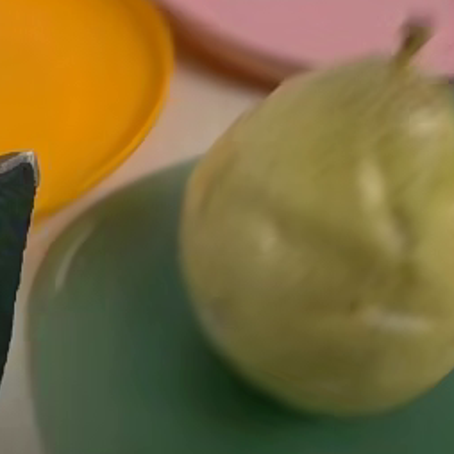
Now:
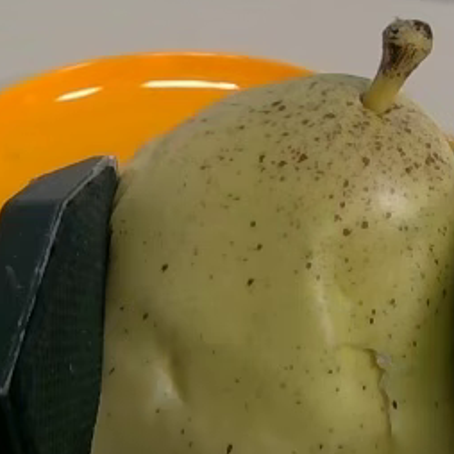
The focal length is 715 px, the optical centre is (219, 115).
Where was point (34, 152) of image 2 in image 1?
out of view
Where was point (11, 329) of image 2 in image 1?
on the gripper
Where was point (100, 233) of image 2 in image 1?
on the gripper
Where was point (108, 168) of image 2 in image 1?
on the gripper
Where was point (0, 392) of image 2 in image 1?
on the gripper
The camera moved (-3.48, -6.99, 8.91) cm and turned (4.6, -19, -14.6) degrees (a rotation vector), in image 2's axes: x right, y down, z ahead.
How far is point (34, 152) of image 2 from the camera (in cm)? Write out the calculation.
In image 1: out of view, so can't triangulate
Depth by eye ≈ 24.0 cm
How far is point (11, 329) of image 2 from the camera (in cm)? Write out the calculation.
In image 1: it moves with the camera, so can't triangulate
Depth by eye ≈ 6.3 cm
